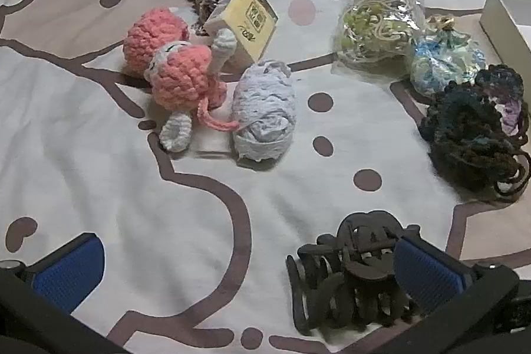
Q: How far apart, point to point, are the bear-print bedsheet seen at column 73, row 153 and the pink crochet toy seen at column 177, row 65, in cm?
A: It's about 10.6 cm.
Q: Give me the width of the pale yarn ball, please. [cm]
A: I'd say 4.8 cm.
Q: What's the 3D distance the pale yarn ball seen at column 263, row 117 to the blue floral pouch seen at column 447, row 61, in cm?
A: ~17.5 cm
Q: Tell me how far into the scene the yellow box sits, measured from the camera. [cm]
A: That's 36.9 cm.
